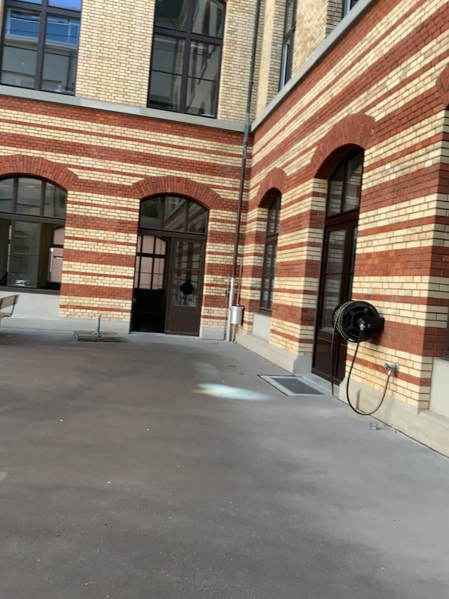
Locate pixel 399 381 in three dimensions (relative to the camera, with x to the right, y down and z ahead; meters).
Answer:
(1.74, 0.83, 4.98)

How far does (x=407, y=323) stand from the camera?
4.99 m

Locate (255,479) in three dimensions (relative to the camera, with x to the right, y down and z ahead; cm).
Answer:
(21, 127, 348)

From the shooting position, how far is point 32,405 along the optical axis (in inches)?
195

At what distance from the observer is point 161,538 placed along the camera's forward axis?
8.64ft

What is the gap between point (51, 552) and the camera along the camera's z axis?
2447 millimetres

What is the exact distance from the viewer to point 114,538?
260 cm

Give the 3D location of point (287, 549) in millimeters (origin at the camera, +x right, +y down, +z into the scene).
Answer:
(322, 1305, 2584)

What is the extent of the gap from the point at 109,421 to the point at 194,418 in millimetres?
802

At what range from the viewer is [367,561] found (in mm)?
2521

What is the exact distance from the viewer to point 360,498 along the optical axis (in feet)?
10.7

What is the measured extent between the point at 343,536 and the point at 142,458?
63.9 inches

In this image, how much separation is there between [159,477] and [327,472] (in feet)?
4.05

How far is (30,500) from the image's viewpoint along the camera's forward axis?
295 centimetres

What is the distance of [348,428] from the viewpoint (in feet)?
15.6
